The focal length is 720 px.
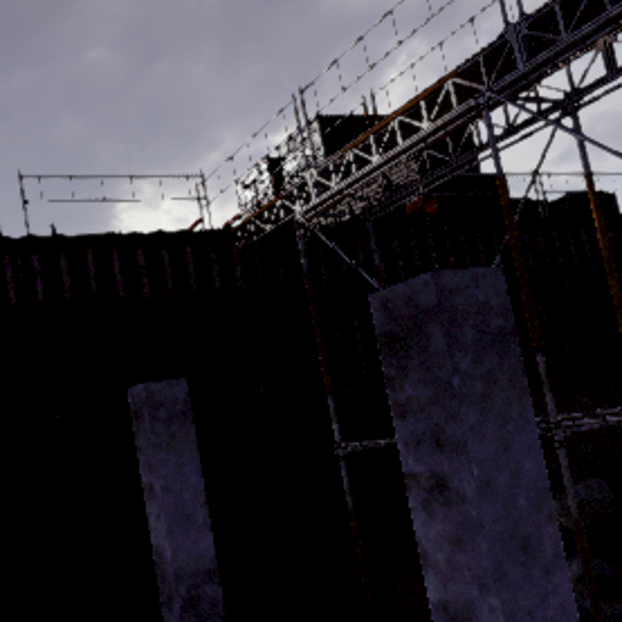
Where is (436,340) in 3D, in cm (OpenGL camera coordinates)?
(72, -20, -476)

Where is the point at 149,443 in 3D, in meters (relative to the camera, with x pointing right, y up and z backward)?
(-2.07, -1.68, -8.73)

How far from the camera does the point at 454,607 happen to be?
15.6ft

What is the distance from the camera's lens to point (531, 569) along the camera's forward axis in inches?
184

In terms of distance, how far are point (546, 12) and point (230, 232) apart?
7.12 metres

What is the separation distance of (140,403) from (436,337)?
16.9ft

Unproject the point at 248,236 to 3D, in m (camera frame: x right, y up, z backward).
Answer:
(-1.39, 1.45, -14.61)

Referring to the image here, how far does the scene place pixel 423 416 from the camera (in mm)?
4893

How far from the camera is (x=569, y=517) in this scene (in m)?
13.4

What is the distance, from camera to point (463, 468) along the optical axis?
183 inches

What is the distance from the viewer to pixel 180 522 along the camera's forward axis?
8603 mm

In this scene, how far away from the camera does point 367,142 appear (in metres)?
11.5

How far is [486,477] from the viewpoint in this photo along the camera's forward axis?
4.64m

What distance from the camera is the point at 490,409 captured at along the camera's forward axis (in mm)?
4786
